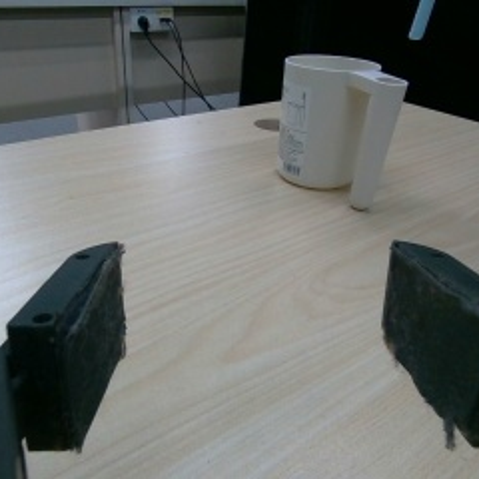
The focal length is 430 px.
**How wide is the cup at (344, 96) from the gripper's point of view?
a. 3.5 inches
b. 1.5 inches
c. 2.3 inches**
a

